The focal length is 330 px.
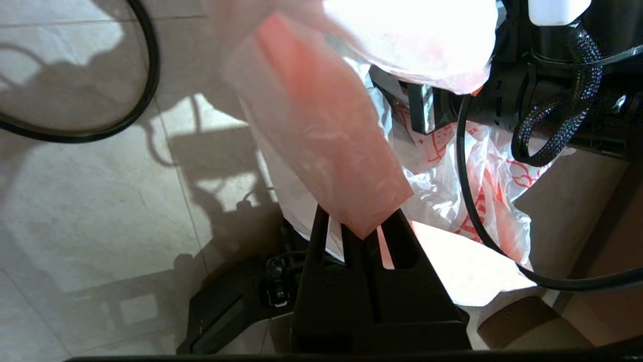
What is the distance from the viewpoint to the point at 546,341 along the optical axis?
96.6cm

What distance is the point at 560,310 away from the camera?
1131 mm

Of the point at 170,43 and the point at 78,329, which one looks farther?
the point at 78,329

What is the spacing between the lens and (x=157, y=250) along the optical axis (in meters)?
0.598

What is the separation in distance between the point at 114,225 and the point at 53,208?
87 mm

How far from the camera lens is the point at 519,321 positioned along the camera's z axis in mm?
1023

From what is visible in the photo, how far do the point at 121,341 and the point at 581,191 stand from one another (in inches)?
46.83

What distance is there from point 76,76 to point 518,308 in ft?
4.140

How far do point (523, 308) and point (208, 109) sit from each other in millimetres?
1112

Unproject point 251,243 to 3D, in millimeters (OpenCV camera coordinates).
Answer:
(-141, 117, 652)

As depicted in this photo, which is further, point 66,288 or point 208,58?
point 66,288

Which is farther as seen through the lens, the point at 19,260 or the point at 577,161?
the point at 577,161

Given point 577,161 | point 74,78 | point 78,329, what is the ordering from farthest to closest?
point 577,161 → point 78,329 → point 74,78

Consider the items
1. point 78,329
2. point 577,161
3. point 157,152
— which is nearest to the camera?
point 157,152

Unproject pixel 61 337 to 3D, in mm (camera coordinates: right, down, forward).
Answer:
(-504, 294, 629)

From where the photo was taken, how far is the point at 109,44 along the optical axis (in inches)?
16.75

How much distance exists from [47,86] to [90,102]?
0.048m

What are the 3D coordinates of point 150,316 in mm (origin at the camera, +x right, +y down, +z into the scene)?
(-351, 270, 667)

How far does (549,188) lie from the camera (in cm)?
84.9

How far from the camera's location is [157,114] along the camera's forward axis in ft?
1.590

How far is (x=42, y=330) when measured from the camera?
612 millimetres

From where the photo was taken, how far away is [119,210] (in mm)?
542

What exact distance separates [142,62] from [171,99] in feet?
0.196
